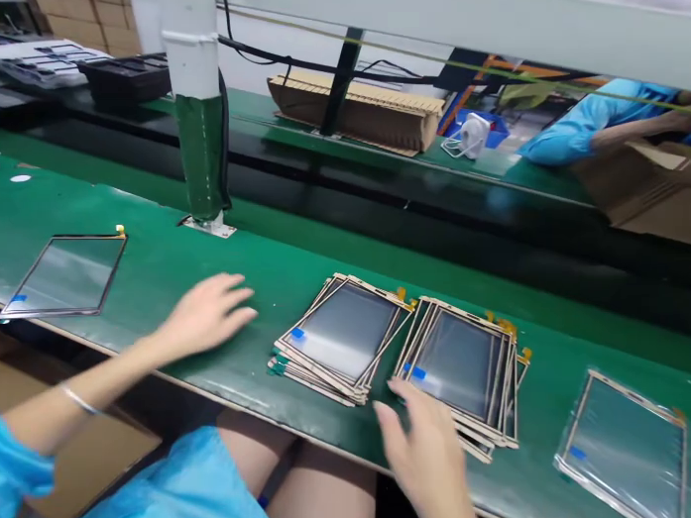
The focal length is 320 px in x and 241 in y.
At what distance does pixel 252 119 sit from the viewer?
3.538 ft

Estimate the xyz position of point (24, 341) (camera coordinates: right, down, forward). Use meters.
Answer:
(-0.777, 0.271, 0.645)

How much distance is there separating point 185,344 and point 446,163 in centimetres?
108.7

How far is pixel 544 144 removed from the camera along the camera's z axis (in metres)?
1.220

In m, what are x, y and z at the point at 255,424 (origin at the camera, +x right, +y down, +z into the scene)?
(-0.131, 0.308, 0.448)

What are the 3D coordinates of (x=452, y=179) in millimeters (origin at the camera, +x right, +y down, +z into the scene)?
(362, -378, 1196)

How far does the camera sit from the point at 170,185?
0.676 m

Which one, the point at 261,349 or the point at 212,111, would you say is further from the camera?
the point at 261,349

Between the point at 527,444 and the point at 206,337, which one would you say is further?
the point at 527,444

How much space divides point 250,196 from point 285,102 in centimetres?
72.7

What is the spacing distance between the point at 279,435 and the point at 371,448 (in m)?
0.145

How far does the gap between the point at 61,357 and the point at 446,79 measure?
3.594 ft

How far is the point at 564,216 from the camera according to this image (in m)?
1.074

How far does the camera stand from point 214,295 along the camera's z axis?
15.26 inches

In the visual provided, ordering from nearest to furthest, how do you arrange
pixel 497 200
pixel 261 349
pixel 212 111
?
pixel 212 111, pixel 261 349, pixel 497 200

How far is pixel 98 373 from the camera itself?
28.0cm

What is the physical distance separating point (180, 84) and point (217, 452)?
612 millimetres

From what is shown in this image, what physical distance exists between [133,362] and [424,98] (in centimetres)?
120.1

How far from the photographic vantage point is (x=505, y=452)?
431 millimetres

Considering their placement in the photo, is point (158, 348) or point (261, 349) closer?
point (158, 348)

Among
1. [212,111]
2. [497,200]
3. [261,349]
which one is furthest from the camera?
[497,200]

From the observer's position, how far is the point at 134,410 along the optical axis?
0.836 meters

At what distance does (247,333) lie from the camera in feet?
1.452
